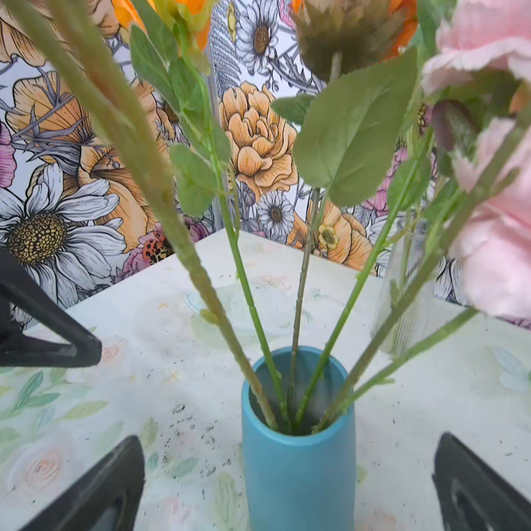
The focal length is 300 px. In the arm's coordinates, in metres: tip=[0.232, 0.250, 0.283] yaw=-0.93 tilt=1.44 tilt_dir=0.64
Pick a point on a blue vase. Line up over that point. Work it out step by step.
Blue vase: at (298, 469)
Where the gripper would land: below the image
Offset right in the image ~ 0.002 m
Offset up in the image ~ 0.031 m
Image right, in the arm's axes = (cos(yaw), sin(yaw)) = (cos(-0.93), sin(-0.93)) = (0.598, -0.802)
Image up, in the arm's axes = (-sin(yaw), cos(yaw)) = (0.802, 0.598)
Move = offset right * image right + offset up * image up = 0.002 * (0.598, -0.802) + 0.031 * (0.802, 0.598) = (0.026, 0.017) m
New position = tip + move = (0.232, 0.250) + (0.026, 0.017) = (0.258, 0.267) m
Distance to move = sqrt(0.026**2 + 0.017**2) = 0.031 m
Lined up before the move (within 0.02 m)? 0.031 >= 0.02, so no
